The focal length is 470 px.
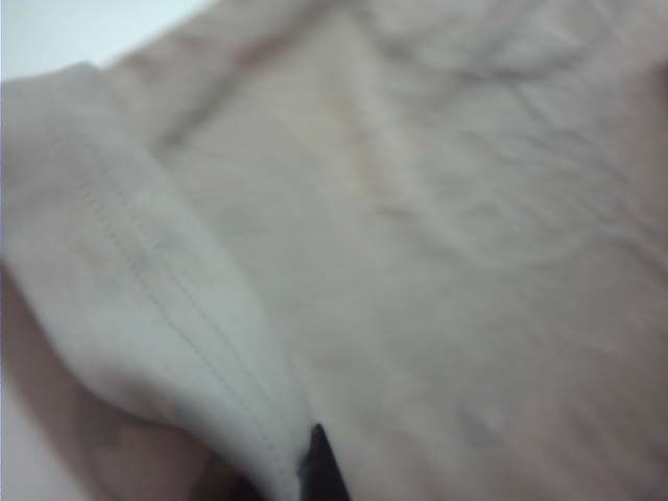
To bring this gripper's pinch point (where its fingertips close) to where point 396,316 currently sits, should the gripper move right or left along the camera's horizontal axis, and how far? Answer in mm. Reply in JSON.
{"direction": "right", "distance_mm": 32}

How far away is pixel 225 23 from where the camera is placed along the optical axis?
0.188m

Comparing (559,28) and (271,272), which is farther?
(559,28)

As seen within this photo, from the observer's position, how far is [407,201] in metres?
0.206

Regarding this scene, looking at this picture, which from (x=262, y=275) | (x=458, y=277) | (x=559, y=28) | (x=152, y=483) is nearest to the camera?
(x=152, y=483)

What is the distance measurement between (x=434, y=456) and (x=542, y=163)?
144mm

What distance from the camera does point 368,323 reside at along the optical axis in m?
0.195

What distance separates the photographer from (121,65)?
173 mm

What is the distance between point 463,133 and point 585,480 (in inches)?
6.71

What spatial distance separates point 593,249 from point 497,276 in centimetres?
5.7

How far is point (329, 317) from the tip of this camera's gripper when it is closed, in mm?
96

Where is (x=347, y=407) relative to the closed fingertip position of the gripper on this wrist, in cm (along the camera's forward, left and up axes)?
(9.4, -1.1, -2.4)

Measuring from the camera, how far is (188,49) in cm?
18.2

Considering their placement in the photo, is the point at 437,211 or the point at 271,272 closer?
the point at 271,272

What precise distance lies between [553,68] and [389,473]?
0.673ft

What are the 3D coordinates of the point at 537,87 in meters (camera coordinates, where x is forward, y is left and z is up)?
(0.233, -0.095, 0.081)

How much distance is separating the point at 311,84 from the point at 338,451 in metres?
0.149

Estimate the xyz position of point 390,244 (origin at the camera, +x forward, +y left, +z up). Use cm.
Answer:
(20.2, -2.1, 0.3)

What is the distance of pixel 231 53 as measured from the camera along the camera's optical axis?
0.616 ft

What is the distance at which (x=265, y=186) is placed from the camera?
7.39 inches

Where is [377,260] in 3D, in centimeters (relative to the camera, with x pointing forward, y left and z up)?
(19.9, -1.5, -0.4)

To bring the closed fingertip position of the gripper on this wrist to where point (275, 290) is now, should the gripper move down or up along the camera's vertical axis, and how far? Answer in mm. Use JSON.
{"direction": "up", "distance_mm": 23}

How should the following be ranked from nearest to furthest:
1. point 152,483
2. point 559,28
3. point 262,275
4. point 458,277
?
point 152,483 < point 262,275 < point 458,277 < point 559,28

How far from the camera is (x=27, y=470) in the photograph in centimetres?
15.5

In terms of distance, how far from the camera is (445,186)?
0.212 meters

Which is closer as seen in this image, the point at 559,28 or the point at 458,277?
the point at 458,277

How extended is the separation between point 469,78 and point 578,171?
7.3 cm
